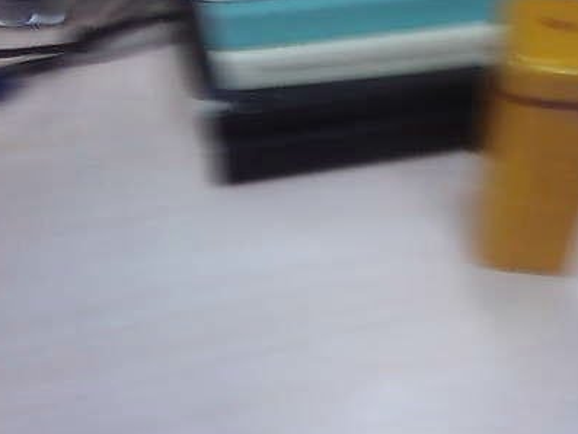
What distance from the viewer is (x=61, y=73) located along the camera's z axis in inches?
22.65

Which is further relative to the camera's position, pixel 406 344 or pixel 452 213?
pixel 452 213

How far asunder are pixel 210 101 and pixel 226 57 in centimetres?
3.0

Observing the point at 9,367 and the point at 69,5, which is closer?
the point at 9,367

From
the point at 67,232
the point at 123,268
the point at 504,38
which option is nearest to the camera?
the point at 504,38

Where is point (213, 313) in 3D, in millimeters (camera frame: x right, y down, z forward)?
(-42, 54, 371)

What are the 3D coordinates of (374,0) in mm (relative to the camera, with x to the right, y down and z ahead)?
(57, -143, 444)

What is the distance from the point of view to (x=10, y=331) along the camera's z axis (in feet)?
1.214

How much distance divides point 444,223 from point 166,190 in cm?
18.6

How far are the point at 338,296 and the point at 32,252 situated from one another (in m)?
0.185

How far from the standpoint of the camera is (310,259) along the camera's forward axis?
15.72 inches

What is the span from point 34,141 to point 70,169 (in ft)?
0.153

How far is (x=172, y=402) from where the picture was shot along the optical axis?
0.329m

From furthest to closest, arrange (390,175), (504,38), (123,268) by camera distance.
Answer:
(390,175) → (123,268) → (504,38)

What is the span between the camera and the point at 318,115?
44.7 cm

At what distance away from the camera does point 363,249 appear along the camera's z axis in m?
0.404

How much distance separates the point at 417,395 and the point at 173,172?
237 mm

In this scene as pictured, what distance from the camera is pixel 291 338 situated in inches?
13.94

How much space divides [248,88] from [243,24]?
4.0 centimetres

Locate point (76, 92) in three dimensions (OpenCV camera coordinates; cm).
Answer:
(-16.5, -9.7, 55.3)

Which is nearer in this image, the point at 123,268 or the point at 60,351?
the point at 60,351

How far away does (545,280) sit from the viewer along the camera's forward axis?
37.6 centimetres

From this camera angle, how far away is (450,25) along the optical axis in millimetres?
465
